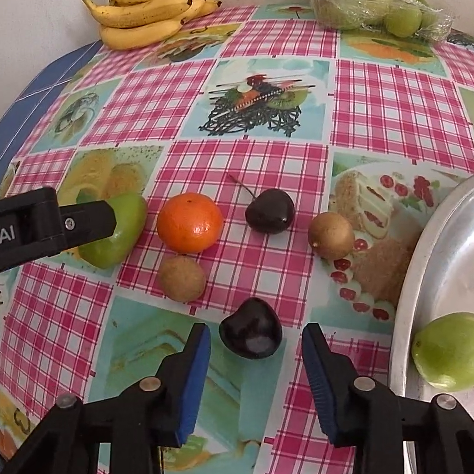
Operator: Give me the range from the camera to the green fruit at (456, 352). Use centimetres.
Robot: The green fruit at (456, 352) sits 9.3 centimetres from the camera.
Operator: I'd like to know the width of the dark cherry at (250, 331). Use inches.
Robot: The dark cherry at (250, 331) is roughly 1.1 inches across.
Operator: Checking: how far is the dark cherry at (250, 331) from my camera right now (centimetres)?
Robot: The distance from the camera to the dark cherry at (250, 331) is 12.8 centimetres.
